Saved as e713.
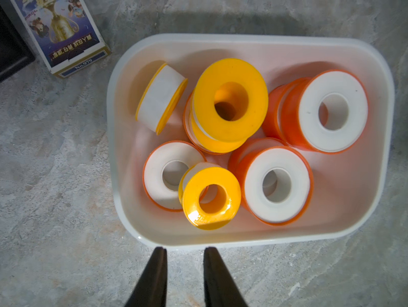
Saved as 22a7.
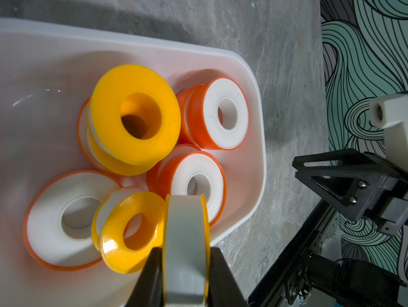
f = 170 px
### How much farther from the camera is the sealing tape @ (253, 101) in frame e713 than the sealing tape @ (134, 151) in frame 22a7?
3.8 centimetres

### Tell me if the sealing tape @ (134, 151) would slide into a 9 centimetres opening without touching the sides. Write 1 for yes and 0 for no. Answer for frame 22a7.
1

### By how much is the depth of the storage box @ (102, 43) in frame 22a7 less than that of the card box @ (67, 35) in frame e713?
6.0 centimetres

